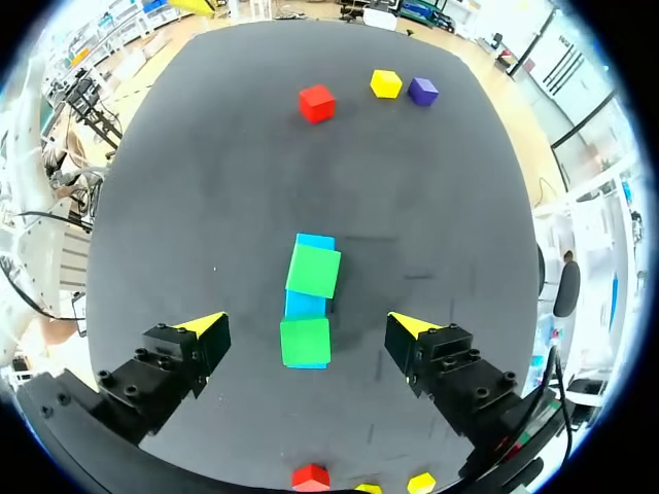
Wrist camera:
Once the picture is given a quarter turn to the right, is the purple cube at [422, 92] positioned higher or lower than the red cube at [316, 100]?
Answer:
lower
Suppose the frame gets spun around a half turn. Would the green cube at [314, 267] then be to the left or right of the purple cube at [422, 92]?
Answer:
right
Would the yellow cube at [385, 82] need a longer hook than the green cube at [314, 267] to pull it in to the camera?
Answer:
yes
If a cord tied at the lens exactly reached the red cube at [316, 100], would it be too short for the green cube at [314, 267]?
Answer:
no
